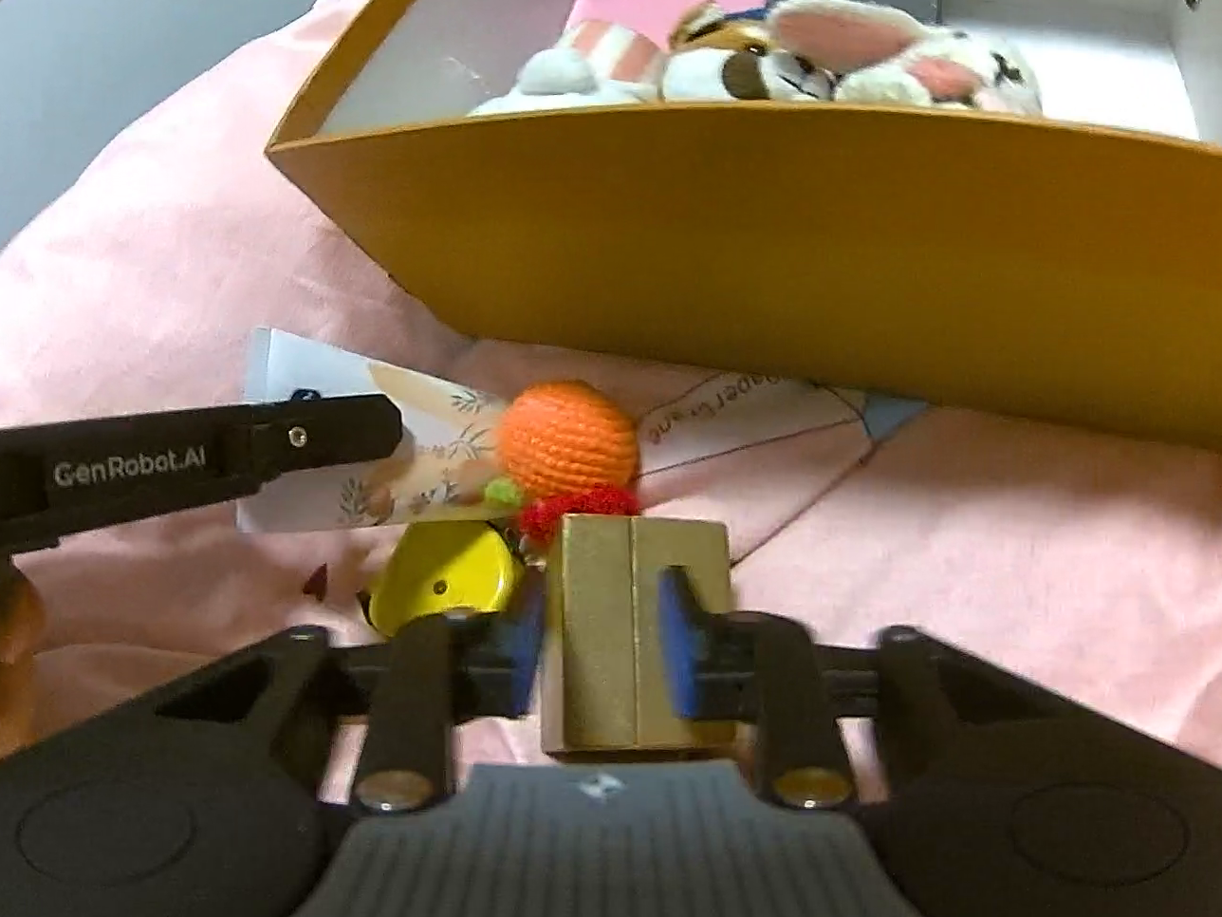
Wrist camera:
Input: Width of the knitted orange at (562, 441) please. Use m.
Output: 0.041 meters
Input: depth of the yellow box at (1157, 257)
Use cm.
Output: 10.9 centimeters
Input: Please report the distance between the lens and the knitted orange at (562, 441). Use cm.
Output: 20.4 centimeters
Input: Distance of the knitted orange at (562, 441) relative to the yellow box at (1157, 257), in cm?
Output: 16.1 centimeters
